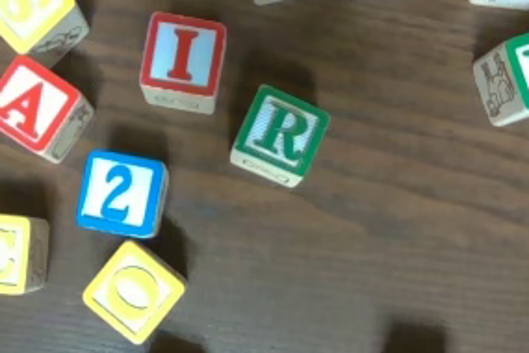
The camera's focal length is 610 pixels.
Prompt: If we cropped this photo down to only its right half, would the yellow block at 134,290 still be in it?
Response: No.

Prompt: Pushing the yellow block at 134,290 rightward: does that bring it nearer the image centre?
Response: Yes.

